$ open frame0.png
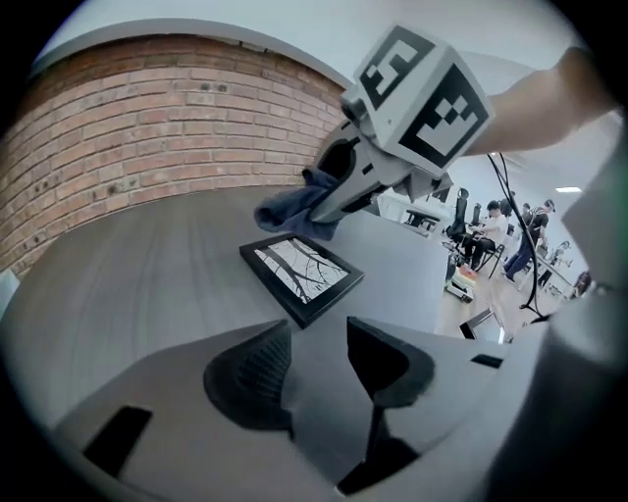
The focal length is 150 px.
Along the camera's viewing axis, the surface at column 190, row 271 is seventeen centimetres out.
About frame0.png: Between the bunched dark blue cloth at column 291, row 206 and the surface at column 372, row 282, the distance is fifteen centimetres.
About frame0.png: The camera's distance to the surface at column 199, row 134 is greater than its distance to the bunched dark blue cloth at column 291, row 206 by twenty-five centimetres.
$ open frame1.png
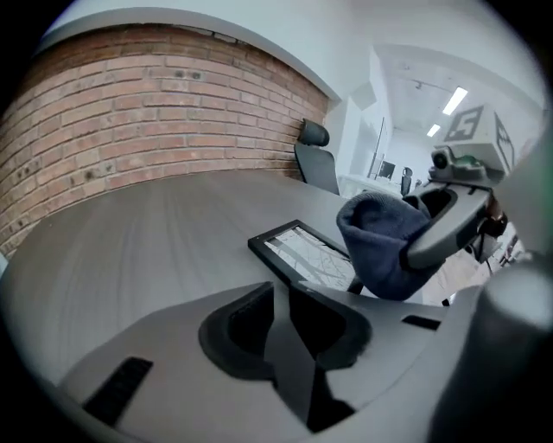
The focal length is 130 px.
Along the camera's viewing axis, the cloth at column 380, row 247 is eight centimetres out.
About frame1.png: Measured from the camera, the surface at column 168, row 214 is twenty-three centimetres away.
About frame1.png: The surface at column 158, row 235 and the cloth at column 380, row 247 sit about twenty-nine centimetres from each other.
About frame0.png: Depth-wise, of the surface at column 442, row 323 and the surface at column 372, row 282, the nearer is the surface at column 372, row 282.
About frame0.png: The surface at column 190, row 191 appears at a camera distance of forty-nine centimetres.
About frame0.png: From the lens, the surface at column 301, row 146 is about seventy-three centimetres away.
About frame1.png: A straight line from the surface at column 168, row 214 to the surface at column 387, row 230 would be thirty-four centimetres long.
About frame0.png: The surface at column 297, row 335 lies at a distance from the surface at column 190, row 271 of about seventeen centimetres.
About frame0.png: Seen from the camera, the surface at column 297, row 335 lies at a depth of thirteen centimetres.
